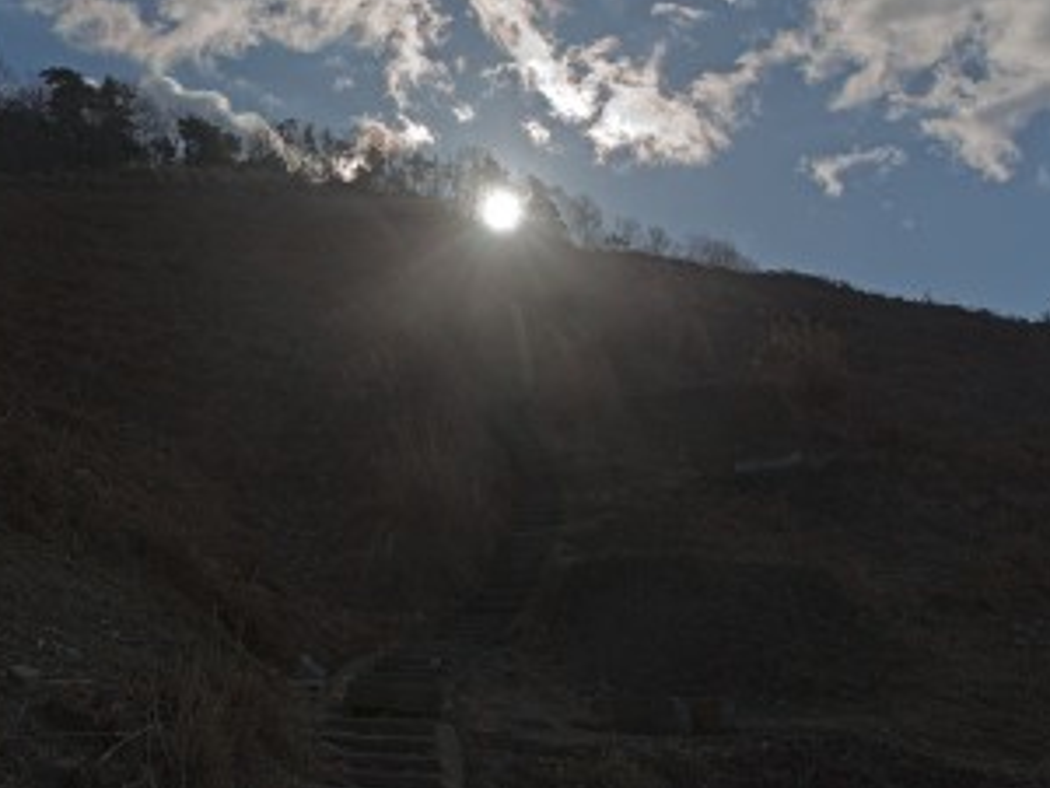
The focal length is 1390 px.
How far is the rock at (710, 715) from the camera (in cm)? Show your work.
Opposite edges: (686, 715), (736, 715)
Real size ≈ 37.4 cm
Apparent size = 736 − 686 = 50 px
Distance = focal length × real size ÷ apparent size = 1390 × 37.4 ÷ 50 = 1039.7 cm
